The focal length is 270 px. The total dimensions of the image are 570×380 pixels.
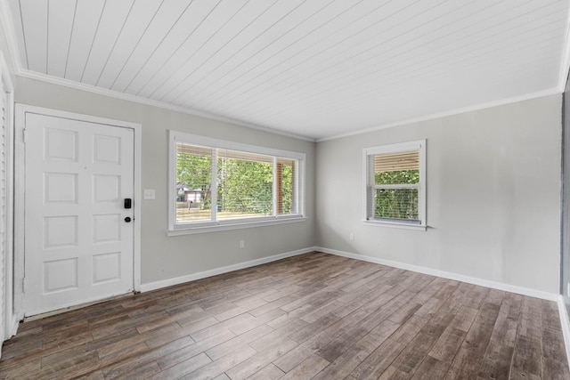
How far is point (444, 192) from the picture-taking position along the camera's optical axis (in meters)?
3.93

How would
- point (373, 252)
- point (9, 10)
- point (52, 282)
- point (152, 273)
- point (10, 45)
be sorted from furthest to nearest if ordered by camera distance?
1. point (373, 252)
2. point (152, 273)
3. point (52, 282)
4. point (10, 45)
5. point (9, 10)

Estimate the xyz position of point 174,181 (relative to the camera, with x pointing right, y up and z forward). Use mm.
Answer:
(-1492, 108, 3643)

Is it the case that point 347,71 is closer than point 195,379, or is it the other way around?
point 195,379

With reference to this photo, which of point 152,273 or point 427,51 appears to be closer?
point 427,51

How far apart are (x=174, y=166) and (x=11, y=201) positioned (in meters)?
1.61

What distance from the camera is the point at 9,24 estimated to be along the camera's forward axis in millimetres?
1881

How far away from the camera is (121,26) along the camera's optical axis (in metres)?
1.93

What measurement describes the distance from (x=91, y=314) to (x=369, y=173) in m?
4.36

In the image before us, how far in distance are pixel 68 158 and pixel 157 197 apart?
1000 millimetres

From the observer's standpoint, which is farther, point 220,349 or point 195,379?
point 220,349

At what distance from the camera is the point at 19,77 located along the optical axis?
262 centimetres

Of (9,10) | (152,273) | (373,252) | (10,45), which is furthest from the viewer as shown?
(373,252)

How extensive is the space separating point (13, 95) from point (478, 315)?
16.3 ft

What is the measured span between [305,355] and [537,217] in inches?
126

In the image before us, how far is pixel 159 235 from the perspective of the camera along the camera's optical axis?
353 cm

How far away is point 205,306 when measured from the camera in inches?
116

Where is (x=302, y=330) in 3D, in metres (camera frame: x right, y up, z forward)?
(0.16, -1.27, 2.45)

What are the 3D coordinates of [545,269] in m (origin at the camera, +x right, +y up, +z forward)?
(3.06, -0.93, 3.18)

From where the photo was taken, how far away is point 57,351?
2.12 m

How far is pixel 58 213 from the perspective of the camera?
9.27 ft

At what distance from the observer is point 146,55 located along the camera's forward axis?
233 cm

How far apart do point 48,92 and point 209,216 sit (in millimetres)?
2295
